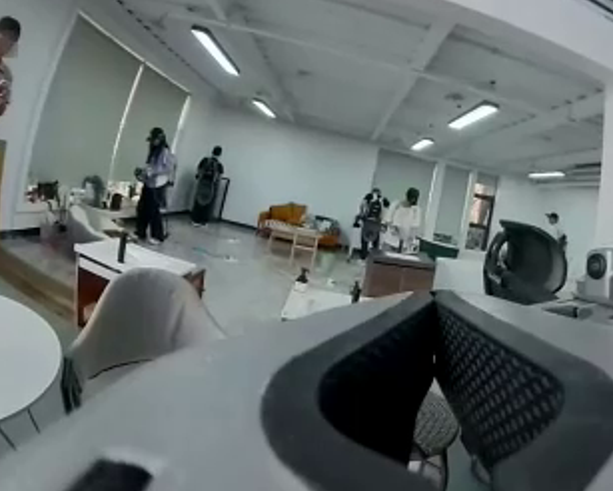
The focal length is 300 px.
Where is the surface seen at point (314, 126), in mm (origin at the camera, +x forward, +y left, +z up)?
(5222, -55, 2068)

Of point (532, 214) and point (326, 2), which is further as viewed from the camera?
point (532, 214)

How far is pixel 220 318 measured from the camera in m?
3.233

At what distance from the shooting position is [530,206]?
3984 mm

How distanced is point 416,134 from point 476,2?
3.282m

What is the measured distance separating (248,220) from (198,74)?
2.933 meters

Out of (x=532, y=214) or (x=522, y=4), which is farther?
(x=532, y=214)

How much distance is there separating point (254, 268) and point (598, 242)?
13.609 feet

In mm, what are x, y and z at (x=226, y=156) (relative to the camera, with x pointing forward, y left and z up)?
(5667, 1516, 1539)

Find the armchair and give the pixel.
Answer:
(144, 318)

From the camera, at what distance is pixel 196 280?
2220 mm

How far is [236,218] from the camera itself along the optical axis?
5852 millimetres

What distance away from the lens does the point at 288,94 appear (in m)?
4.963

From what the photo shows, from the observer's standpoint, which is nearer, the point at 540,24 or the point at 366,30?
the point at 540,24

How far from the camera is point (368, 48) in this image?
8.527 feet

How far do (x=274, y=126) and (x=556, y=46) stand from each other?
15.810 feet

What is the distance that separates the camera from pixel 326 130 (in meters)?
5.196

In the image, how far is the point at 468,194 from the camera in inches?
167.57
